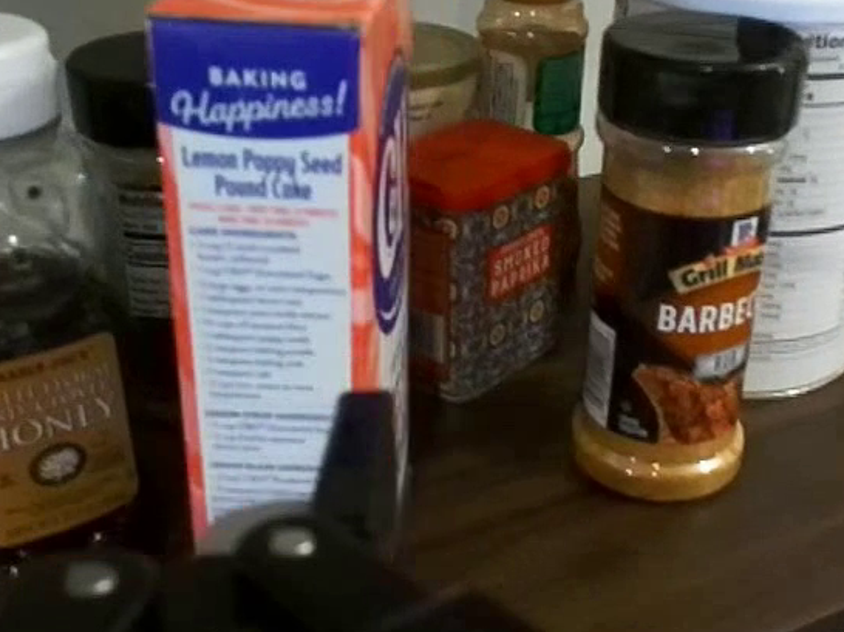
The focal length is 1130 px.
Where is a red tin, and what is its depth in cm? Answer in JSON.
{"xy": [492, 258], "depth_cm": 37.1}
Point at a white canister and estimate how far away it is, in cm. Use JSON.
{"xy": [830, 167], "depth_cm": 35.7}
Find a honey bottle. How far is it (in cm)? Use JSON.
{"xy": [17, 380], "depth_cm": 26.2}
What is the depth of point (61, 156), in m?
0.257
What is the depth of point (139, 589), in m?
0.105
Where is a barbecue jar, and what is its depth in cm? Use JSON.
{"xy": [682, 272], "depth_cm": 31.0}
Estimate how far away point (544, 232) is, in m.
0.389
